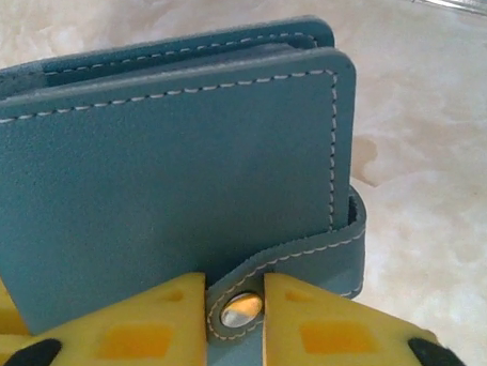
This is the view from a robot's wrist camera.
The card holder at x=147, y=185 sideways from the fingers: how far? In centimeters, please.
Left 1.6 cm.
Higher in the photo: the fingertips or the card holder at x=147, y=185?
The card holder at x=147, y=185.
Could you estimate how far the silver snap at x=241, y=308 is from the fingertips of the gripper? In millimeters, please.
8 mm.
